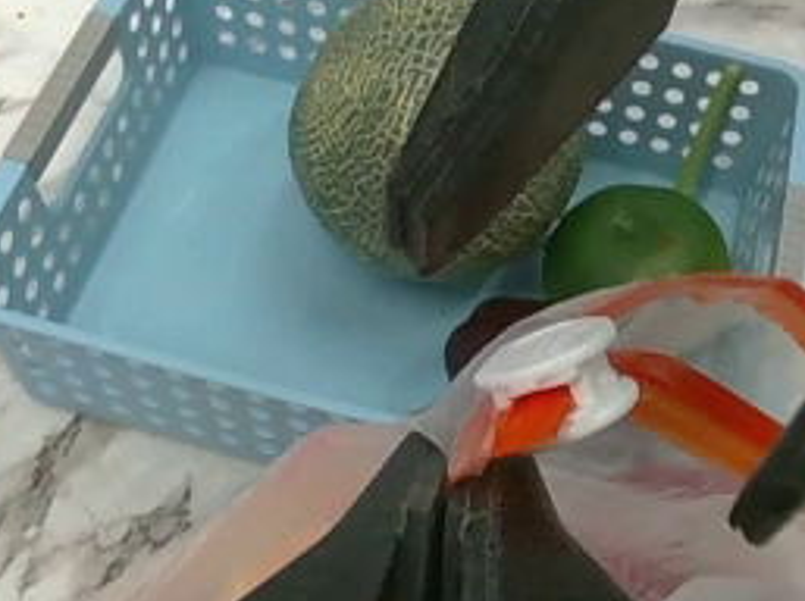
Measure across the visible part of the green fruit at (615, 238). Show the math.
True span ~ 6.8 cm
Edges: (545, 251), (711, 221)
Span in the image = sqrt((711 - 545)**2 + (251 - 221)**2) = 169 px
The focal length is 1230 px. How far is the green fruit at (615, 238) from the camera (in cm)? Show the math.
Distance from the camera = focal length * true span / span in the image = 1230 * 6.8 / 169 = 49.5 cm
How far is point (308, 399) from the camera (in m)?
0.411
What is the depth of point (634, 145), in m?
0.567
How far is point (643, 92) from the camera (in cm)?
54.1
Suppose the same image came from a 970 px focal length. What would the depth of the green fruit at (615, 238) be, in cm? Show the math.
Distance from the camera = focal length * true span / span in the image = 970 * 6.8 / 169 = 39.0 cm
